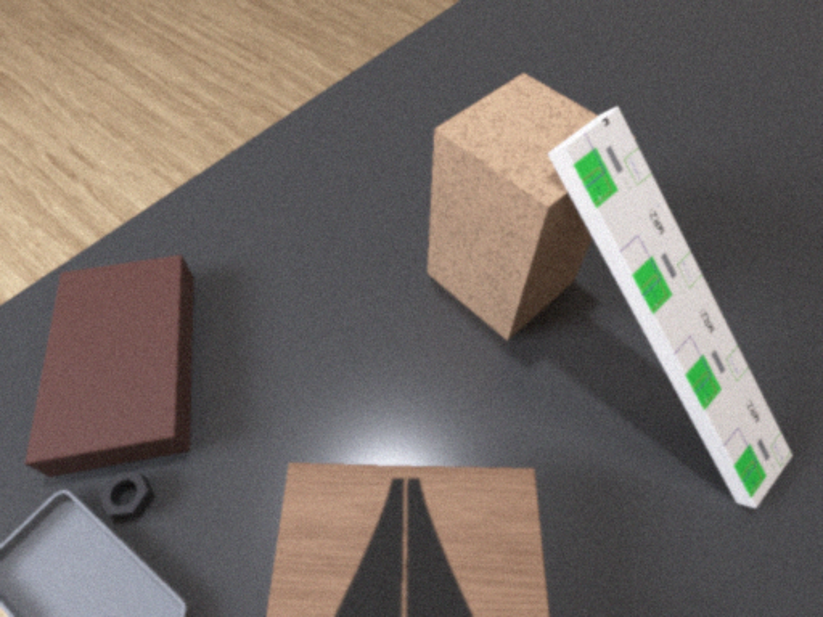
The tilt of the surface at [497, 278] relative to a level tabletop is 90 degrees.
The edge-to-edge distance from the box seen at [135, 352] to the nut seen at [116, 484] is 1.1 centimetres.
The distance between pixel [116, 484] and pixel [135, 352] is 8.8 centimetres.
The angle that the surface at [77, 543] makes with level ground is 0 degrees.
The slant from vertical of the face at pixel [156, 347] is 90 degrees.
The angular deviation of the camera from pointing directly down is 33 degrees.
